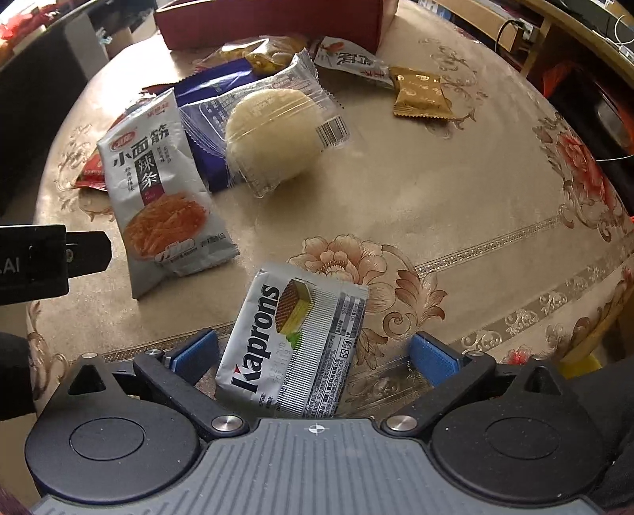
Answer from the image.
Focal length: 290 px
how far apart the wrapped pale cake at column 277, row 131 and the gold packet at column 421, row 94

13.9 cm

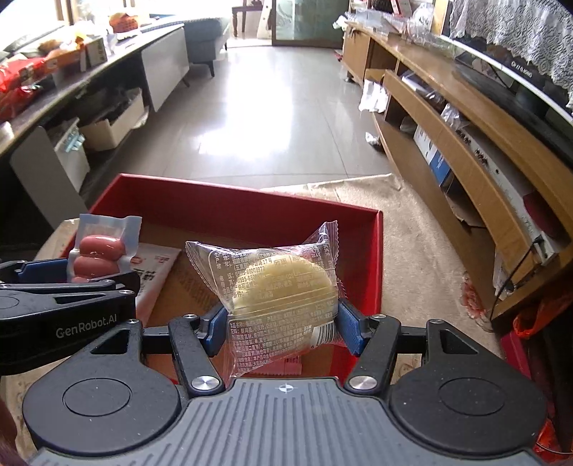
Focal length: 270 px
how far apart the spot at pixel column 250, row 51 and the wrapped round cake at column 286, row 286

229.7 cm

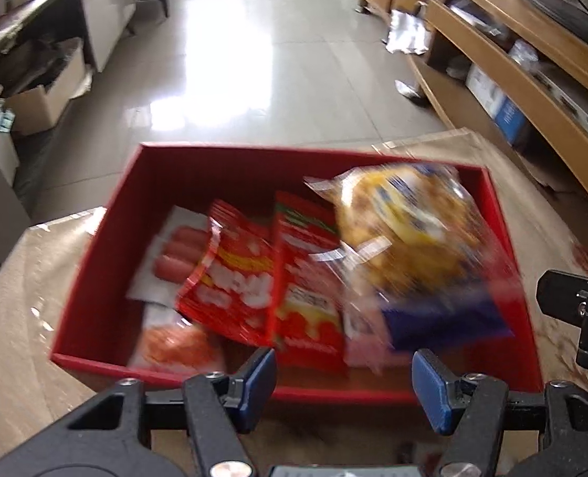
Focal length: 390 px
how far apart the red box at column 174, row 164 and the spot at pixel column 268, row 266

11.2 cm

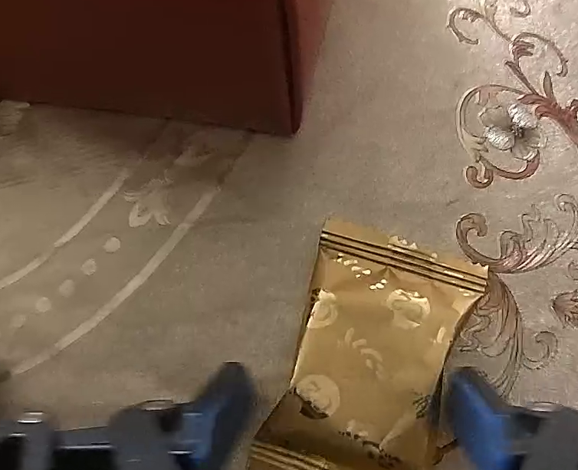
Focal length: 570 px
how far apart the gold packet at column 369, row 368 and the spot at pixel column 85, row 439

8.1 cm

